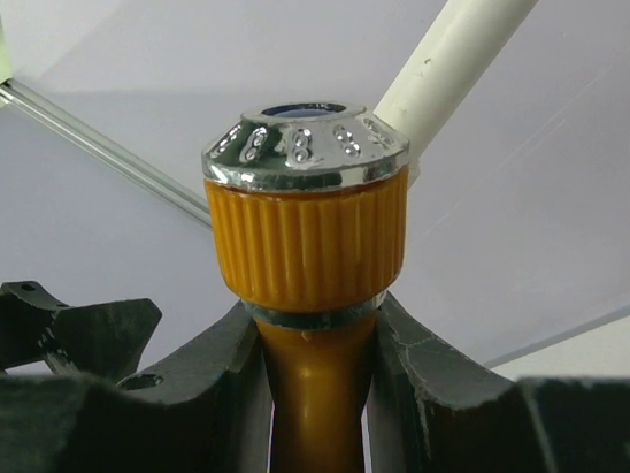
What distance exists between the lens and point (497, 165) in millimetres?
552

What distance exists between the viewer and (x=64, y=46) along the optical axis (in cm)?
74.5

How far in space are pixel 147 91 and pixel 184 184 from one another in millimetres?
185

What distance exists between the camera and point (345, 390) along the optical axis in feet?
0.31

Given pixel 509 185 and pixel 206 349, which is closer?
pixel 206 349

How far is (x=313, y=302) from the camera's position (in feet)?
0.28

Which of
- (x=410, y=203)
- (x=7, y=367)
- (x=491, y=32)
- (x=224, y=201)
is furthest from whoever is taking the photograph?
(x=410, y=203)

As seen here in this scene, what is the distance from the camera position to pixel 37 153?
2.720 feet

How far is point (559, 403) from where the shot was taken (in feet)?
0.11

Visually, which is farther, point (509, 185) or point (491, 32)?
point (509, 185)

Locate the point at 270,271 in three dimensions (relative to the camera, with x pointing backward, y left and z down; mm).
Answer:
(-84, 7, 6)

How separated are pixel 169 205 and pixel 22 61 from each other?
33.5cm

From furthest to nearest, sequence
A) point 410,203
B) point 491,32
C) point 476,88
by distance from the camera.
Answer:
1. point 410,203
2. point 476,88
3. point 491,32

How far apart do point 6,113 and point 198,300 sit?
0.47 meters

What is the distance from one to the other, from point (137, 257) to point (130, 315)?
23.15 inches

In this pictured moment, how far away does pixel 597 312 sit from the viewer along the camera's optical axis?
25.11 inches

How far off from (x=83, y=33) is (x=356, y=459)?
76.7cm

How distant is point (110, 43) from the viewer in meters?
0.69

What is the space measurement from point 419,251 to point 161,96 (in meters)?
0.44

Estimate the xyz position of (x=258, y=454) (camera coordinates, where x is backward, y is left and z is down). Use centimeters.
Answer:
(-9.2, 1.0, 4.0)

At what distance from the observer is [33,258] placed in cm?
74.9

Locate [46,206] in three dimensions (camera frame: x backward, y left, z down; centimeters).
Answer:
(-79.2, 42.6, -4.8)

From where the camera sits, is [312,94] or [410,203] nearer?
[312,94]
